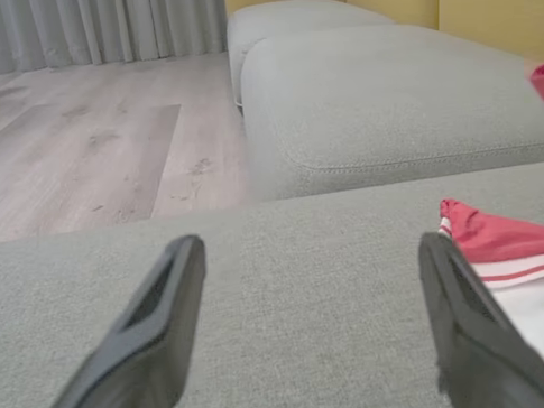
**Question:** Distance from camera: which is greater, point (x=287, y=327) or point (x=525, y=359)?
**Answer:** point (x=287, y=327)

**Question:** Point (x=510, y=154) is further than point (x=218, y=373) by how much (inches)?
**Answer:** 14.8

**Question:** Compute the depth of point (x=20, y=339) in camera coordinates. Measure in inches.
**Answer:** 12.2

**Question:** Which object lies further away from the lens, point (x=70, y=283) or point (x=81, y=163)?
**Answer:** point (x=81, y=163)

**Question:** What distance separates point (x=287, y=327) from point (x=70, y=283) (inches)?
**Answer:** 6.3

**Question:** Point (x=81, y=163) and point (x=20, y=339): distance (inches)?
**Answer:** 61.6

